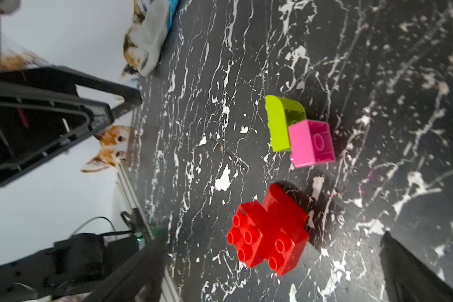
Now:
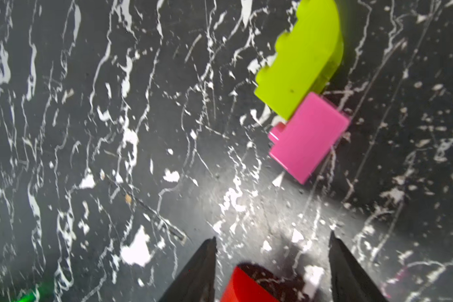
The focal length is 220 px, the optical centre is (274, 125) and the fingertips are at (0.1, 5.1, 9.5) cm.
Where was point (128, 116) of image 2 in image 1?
[225, 98]
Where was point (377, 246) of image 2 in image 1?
[355, 157]
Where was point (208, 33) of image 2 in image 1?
[267, 43]
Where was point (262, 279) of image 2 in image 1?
[288, 190]
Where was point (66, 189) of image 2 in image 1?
[192, 147]
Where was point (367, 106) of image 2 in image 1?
[347, 66]
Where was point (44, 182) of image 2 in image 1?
[182, 145]
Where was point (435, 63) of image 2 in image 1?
[384, 33]
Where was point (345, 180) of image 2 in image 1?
[336, 115]
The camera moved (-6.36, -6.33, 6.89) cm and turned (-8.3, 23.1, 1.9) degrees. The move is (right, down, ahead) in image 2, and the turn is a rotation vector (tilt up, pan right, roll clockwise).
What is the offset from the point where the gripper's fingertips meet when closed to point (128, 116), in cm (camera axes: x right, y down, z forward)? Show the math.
Same point in image 1: (225, 98)
Lens distortion: small
Corrected for the turn = (225, 98) rotated by (8.3, -23.1, -1.9) degrees = (110, 59)
Parallax in y = 59 - 116 = -57 px
Pixels from centre = 59 - 125 = -66 px
Depth = (focal length * move down - pixels from centre * move ahead) / parallax = (220 * (-6.33) - (-66) * 6.89) / (-57) = (-1392.6 - (-454.74)) / (-57) = -937.86 / (-57) = 16.5 cm
Right of the camera = (x - centre x) * depth / focal length = (128 - 274) * 16.5 / 220 = -10.9 cm
Down from the camera = (y - centre y) * depth / focal length = (116 - 125) * 16.5 / 220 = -0.7 cm
From the fingertips = (right, down, depth) - fingertips = (-10.9, -0.7, 16.5) - (0.1, 5.1, 9.5) = (-11.0, -5.8, 7.0) cm
Would the fingertips close on that exact spot? no
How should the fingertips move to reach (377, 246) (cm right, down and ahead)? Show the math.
Same point in image 1: (355, 157)
Lens distortion: small
Corrected for the turn = (355, 157) rotated by (8.3, -23.1, -1.9) degrees = (263, 122)
Parallax in y = 122 - 246 = -124 px
Pixels from centre = 122 - 125 = -3 px
Depth = (focal length * move down - pixels from centre * move ahead) / parallax = (220 * (-6.33) - (-3) * 6.89) / (-124) = (-1392.6 - (-20.67)) / (-124) = -1371.93 / (-124) = 11.1 cm
Right of the camera ~ 5.2 cm
Down from the camera ~ 5.7 cm
From the fingertips = (right, down, depth) - fingertips = (5.2, 5.7, 11.1) - (0.1, 5.1, 9.5) = (5.1, 0.6, 1.6) cm
Would the fingertips close on that exact spot? no
